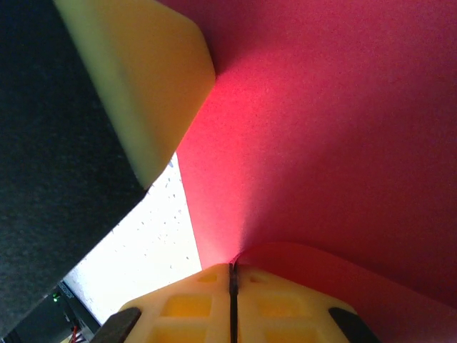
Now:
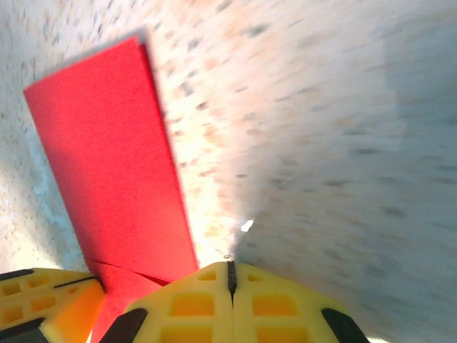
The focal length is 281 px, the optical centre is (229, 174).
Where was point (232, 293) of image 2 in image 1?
on the gripper
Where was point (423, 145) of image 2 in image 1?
out of view
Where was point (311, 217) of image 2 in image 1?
moved
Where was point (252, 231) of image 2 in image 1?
moved
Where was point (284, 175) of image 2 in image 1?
moved
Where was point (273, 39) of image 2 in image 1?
out of view
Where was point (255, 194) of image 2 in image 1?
moved
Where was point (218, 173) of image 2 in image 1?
moved
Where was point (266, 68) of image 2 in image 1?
out of view
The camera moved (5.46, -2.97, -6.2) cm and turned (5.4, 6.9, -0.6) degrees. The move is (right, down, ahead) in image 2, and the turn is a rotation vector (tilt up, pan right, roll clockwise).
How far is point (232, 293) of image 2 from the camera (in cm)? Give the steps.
Same point in image 1: it moves with the camera, so can't triangulate
Estimated depth ~ 6.9 cm
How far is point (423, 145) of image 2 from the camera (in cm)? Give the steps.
Same point in image 1: out of view, so can't triangulate
Estimated depth ~ 5.5 cm
